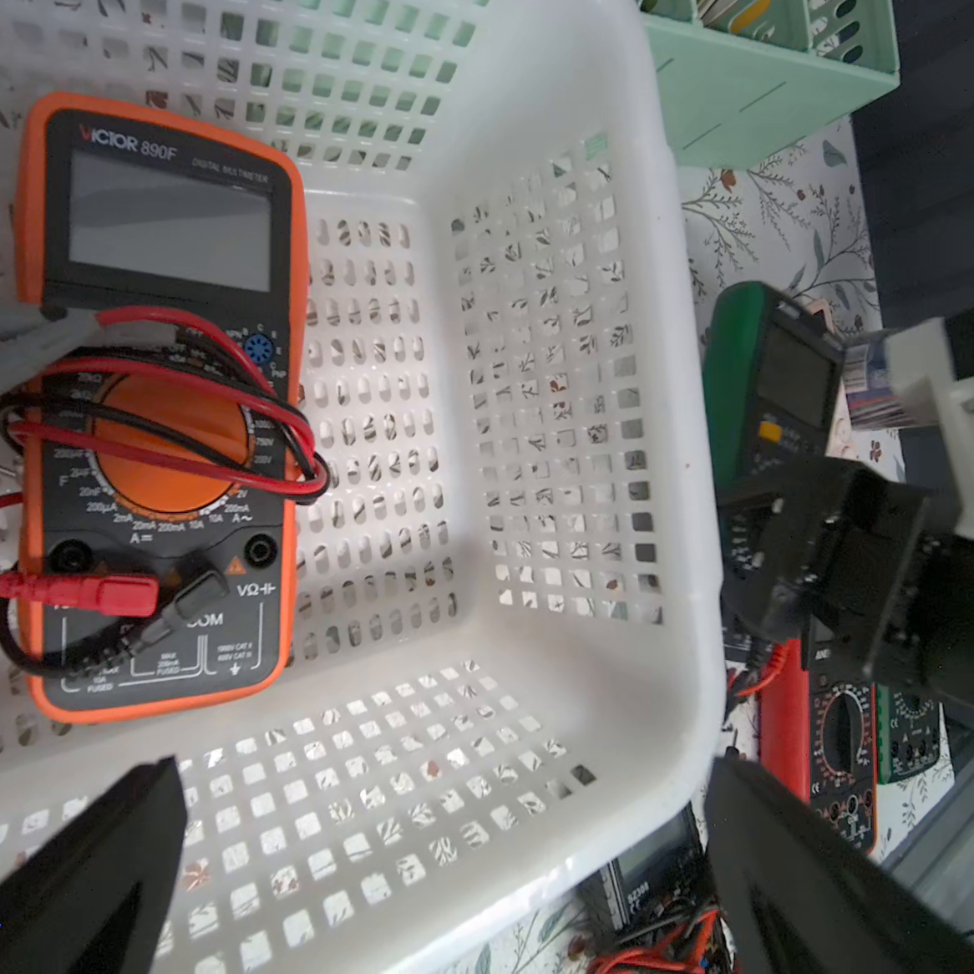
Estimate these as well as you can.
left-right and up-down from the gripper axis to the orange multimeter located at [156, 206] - Left: 85 mm; up: 78 mm.
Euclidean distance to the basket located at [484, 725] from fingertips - 119 mm.
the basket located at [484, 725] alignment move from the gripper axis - Right: 18 mm; down: 84 mm.
